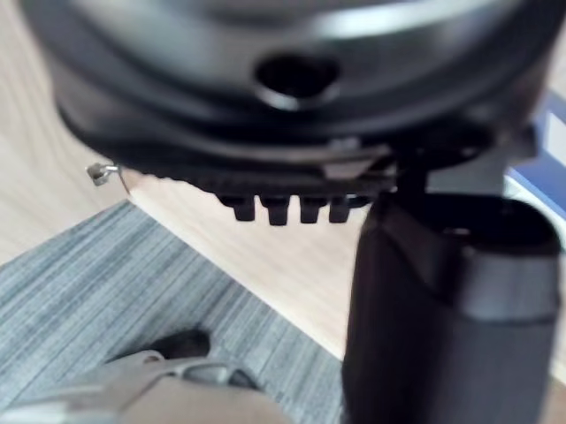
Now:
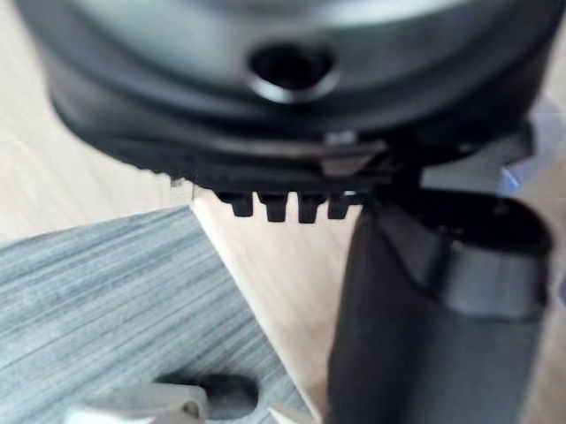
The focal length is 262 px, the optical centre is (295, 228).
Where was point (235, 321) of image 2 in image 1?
[216, 290]
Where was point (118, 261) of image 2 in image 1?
[76, 275]
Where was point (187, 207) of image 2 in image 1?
[127, 202]
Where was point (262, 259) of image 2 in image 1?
[219, 226]
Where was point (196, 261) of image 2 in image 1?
[157, 251]
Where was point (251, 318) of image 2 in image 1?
[231, 282]
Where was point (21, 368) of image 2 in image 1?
[25, 403]
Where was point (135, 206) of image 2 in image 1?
[68, 216]
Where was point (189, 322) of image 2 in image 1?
[172, 307]
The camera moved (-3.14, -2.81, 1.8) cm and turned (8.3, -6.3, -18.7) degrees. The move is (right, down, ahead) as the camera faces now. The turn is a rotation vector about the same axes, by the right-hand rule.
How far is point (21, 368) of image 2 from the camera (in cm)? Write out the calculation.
In image 1: (25, 403)
Lens distortion: too large to triangulate
Depth ≈ 40.2 cm
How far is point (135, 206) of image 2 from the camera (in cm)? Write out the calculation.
In image 1: (68, 216)
Lens distortion: small
Without the rotation = (68, 216) rotated by (-8.3, 6.3, 18.7) degrees = (125, 192)
Shift in y = 192 - 206 = -14 px
Pixels from centre = 192 - 228 = -36 px
Depth = (focal length · move down - pixels from centre · move ahead) / shift = (262 · (-2.81) - (-36) · 1.8) / (-14) = (-736.22 - (-64.8)) / (-14) = -671.42 / (-14) = 48.0 cm
